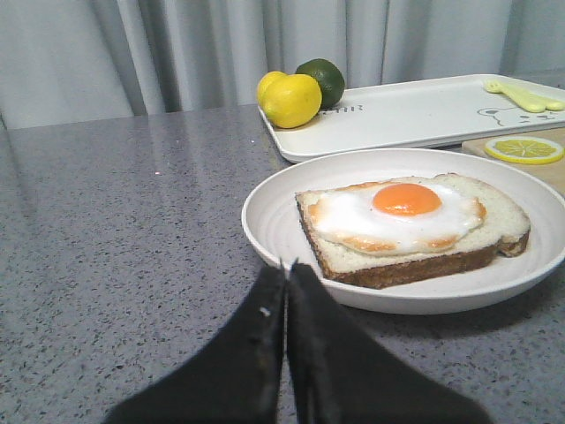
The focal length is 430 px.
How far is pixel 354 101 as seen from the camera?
637 mm

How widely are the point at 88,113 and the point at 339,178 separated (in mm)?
481

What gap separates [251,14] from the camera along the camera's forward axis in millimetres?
651

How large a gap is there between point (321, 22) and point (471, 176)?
434 mm

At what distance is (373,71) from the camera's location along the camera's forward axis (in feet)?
2.355

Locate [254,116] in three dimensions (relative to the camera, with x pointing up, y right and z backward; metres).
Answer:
(0.110, -0.041, -0.623)

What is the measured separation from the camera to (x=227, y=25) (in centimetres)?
67.4

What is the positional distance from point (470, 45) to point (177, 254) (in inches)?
26.22

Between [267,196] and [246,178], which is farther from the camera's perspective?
[246,178]

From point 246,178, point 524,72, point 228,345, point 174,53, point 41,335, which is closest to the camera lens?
point 228,345

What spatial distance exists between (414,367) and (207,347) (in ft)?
0.464

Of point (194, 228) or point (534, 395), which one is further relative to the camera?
point (194, 228)

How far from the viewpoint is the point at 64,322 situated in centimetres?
23.8

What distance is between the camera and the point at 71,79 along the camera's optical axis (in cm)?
64.8

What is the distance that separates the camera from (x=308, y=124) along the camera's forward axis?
552mm

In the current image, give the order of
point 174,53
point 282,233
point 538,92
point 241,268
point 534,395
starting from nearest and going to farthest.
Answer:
point 534,395 < point 241,268 < point 282,233 < point 538,92 < point 174,53

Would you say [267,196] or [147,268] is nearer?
[147,268]

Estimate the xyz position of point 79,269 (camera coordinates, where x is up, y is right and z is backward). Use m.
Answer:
(-0.051, -0.134, -0.287)

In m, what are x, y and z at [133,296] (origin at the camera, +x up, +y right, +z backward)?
(-0.061, -0.087, -0.254)

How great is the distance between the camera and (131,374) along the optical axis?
0.657ft

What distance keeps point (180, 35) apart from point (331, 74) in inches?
9.49

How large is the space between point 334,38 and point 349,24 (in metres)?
0.039

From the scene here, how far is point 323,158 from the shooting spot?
1.180ft
